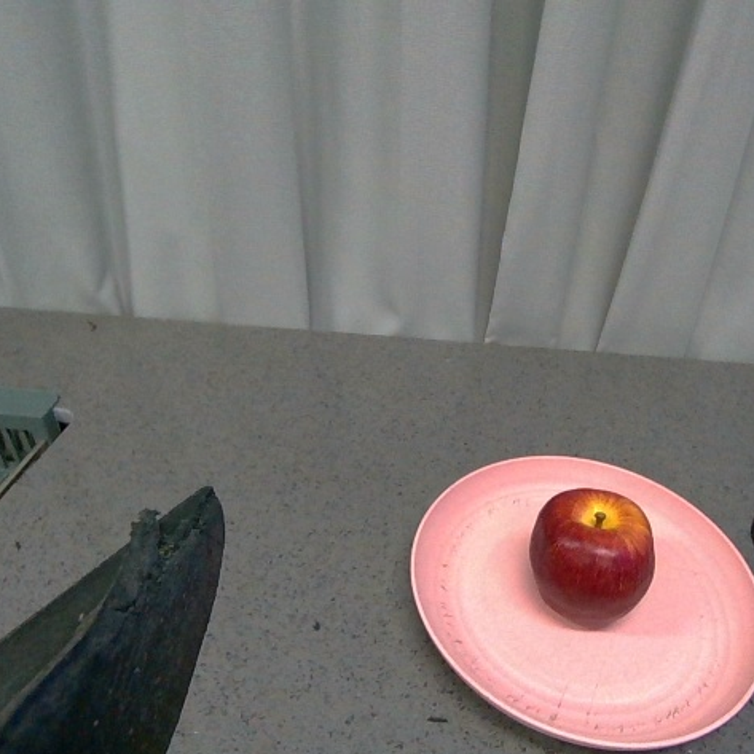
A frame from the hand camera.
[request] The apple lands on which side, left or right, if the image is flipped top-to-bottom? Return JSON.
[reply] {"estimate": "right"}
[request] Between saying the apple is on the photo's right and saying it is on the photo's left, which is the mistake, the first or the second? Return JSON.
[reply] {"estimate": "the second"}
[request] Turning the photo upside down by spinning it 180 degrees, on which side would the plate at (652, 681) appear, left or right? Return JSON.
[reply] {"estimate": "left"}
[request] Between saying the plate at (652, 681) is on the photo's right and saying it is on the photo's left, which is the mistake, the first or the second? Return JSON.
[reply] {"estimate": "the second"}
